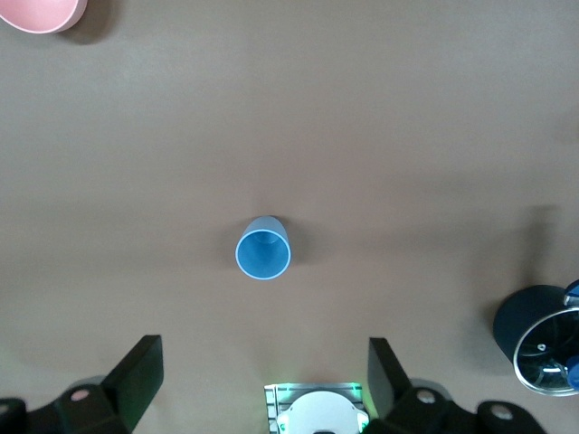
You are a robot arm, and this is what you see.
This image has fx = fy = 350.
The distance from the camera to the spot at <90, 30> is 512 mm.
Comparing the spot at <2, 158> and the spot at <270, 420>, the more distant object is the spot at <270, 420>.
Measured from the camera, the closer of the spot at <57, 292> and the spot at <201, 153> is the spot at <201, 153>.
The spot at <129, 15> has a depth from the camera of 505 mm.
In this image, the depth of the spot at <165, 342> is roughly 685 mm.
The straight-line distance between the spot at <270, 420> and the spot at <201, 153> is 577 mm.
